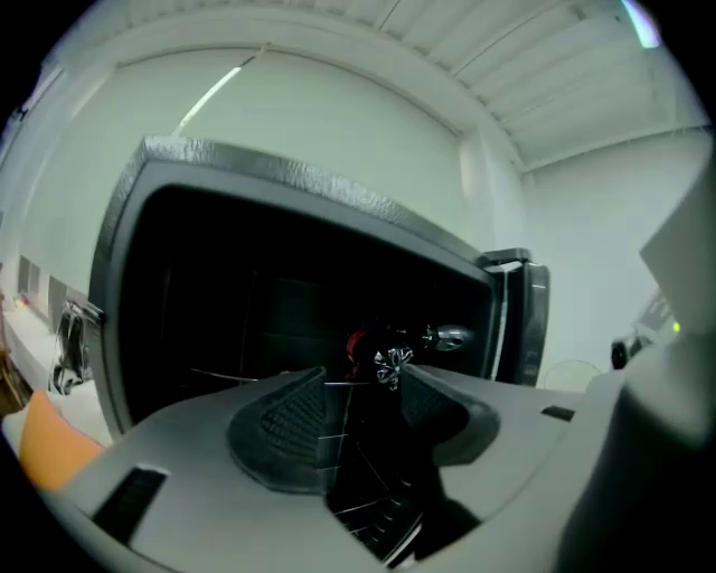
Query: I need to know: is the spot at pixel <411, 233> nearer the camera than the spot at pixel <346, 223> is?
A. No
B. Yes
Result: A
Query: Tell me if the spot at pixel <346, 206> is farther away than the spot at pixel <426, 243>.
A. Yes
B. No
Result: B
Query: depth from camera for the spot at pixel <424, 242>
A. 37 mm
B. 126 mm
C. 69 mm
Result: B
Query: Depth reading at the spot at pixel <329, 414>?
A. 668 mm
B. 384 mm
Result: B
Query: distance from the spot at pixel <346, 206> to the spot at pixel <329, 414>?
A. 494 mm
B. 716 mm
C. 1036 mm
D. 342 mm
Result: A
